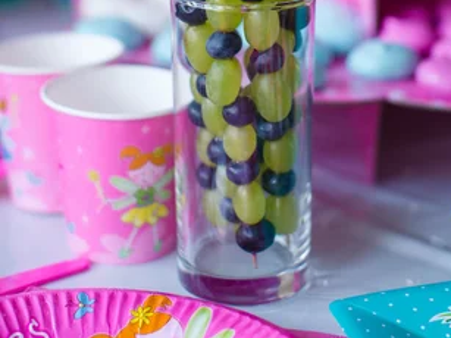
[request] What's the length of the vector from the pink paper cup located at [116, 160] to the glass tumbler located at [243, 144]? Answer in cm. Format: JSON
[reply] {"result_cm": 8.2}
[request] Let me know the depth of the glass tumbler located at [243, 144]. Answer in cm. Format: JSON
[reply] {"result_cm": 79.5}
